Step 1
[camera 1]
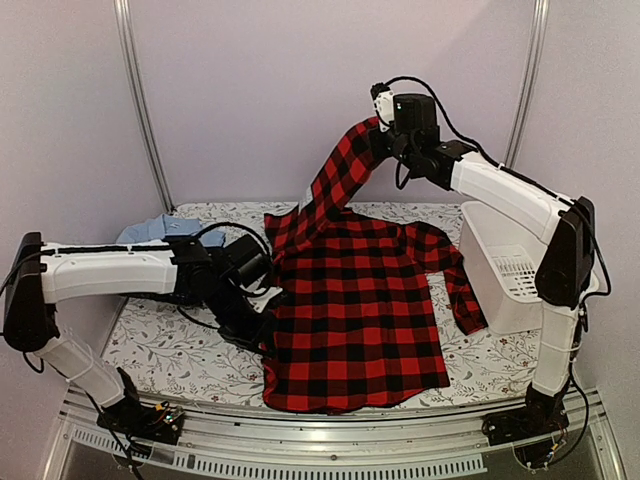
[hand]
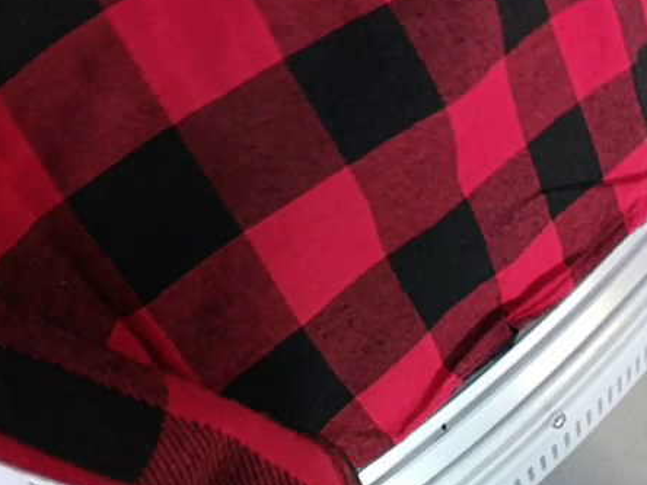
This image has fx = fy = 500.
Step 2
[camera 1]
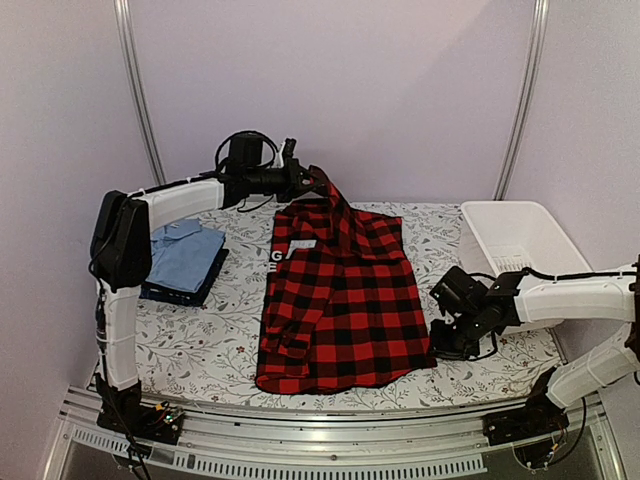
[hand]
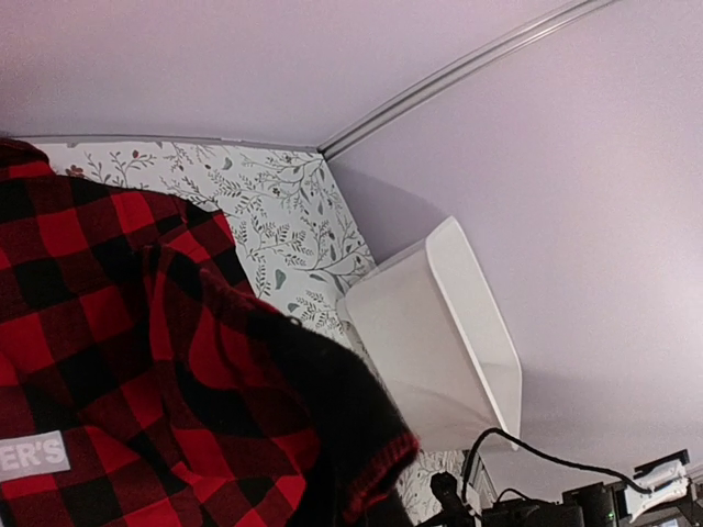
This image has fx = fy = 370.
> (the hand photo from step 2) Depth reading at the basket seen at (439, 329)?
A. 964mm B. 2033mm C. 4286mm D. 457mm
D
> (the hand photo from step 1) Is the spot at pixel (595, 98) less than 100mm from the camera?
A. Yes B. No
B
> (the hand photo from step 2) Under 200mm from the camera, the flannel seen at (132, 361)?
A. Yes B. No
B
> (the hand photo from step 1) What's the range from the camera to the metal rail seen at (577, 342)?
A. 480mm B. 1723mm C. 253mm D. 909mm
C
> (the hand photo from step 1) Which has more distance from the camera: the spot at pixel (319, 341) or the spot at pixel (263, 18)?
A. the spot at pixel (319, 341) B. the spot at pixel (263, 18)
A
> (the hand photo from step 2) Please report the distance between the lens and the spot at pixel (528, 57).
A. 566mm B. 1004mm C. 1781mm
A
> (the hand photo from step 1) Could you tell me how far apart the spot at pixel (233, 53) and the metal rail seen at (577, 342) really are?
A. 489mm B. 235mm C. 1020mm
B
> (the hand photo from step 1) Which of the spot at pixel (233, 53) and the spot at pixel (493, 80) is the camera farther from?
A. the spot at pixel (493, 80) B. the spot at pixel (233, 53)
A
